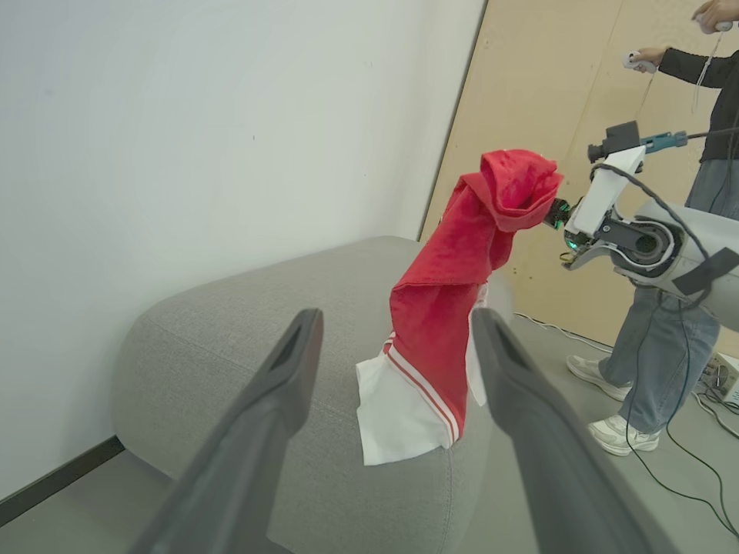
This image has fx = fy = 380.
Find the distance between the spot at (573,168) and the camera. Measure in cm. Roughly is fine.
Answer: 153 cm
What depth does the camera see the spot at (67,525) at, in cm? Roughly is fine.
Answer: 58 cm
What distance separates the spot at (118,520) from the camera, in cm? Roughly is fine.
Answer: 61 cm
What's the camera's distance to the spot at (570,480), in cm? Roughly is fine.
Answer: 6 cm
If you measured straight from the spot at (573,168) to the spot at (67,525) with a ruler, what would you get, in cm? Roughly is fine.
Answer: 183 cm
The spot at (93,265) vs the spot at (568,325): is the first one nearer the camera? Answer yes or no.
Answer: yes
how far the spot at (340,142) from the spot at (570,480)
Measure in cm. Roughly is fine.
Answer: 98 cm
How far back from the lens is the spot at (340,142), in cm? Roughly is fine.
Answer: 96 cm
